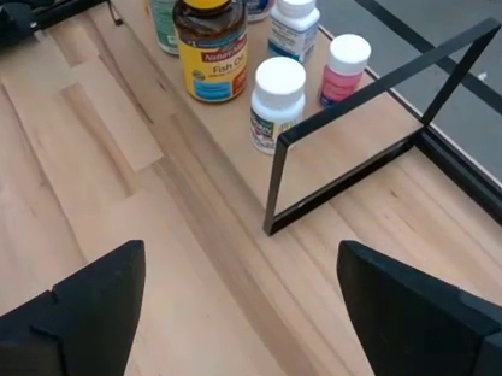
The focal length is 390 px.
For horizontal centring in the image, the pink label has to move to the left.
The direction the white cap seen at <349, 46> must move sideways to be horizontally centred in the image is left.
